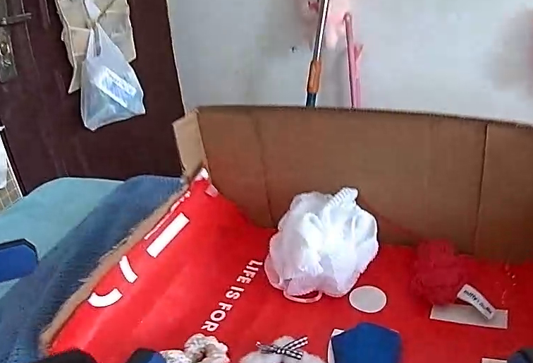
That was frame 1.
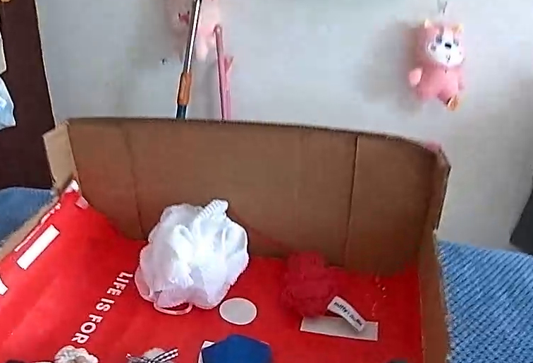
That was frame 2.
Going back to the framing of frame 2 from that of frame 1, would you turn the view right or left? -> right
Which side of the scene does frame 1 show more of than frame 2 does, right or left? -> left
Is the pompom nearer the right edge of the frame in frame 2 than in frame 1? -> no
